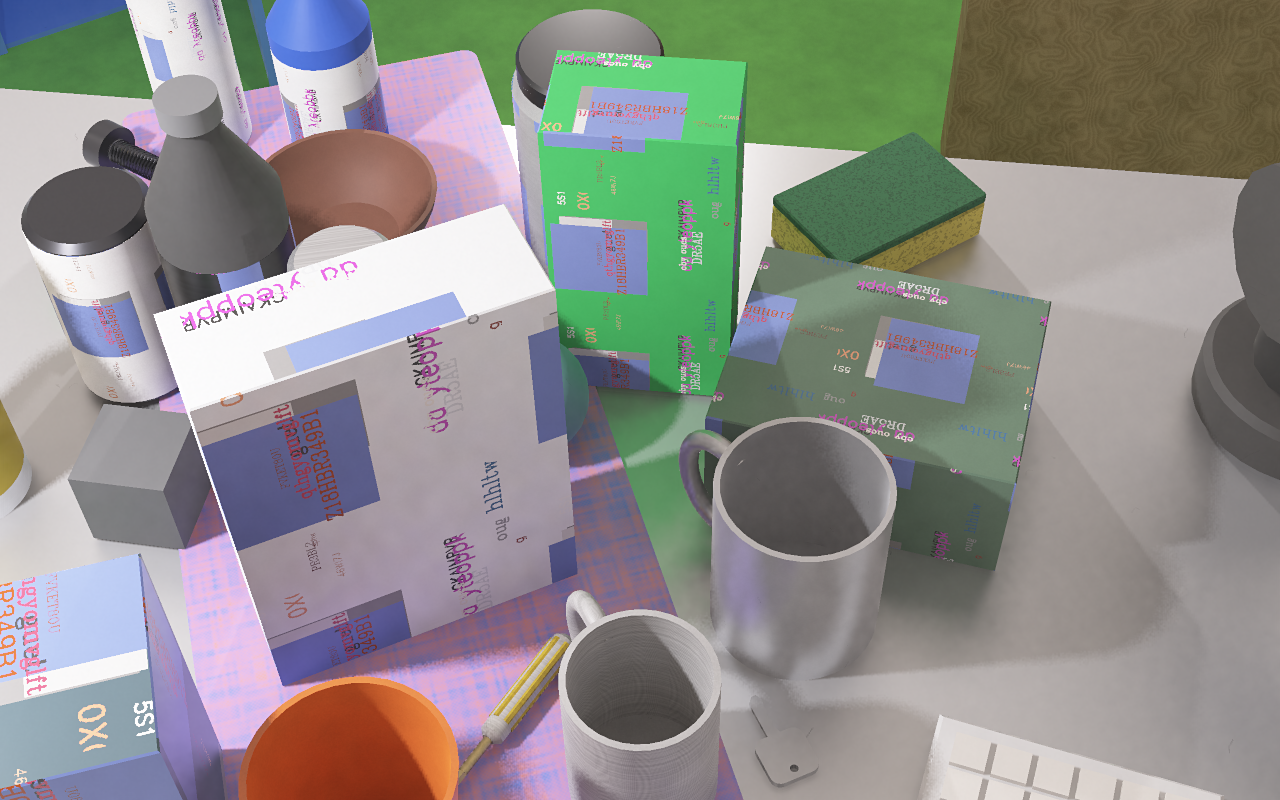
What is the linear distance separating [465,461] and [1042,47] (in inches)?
64.30

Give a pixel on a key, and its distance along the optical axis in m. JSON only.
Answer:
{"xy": [782, 750], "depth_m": 0.784}

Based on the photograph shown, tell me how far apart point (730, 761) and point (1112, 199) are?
1.485ft

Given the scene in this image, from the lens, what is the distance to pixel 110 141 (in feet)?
3.407

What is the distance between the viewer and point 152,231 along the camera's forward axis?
0.820 meters

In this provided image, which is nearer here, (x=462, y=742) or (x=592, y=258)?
(x=462, y=742)

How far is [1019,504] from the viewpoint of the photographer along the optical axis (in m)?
0.879

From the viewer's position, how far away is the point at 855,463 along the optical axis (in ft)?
2.610

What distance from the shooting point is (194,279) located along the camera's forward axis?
82.5 centimetres

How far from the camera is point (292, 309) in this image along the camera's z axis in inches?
27.14

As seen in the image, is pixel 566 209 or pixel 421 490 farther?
pixel 566 209

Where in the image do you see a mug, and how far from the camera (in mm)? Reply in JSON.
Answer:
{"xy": [638, 703], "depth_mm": 786}

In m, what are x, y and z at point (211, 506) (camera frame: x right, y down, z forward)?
(-0.225, 0.056, 0.884)

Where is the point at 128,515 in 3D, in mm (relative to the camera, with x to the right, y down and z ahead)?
(-258, 58, 850)

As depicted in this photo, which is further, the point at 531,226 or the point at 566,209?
the point at 531,226

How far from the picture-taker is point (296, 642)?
79.1 cm

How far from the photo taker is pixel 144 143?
1074mm

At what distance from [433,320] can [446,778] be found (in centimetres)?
18.7

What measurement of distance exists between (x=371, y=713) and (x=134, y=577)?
11.1 cm
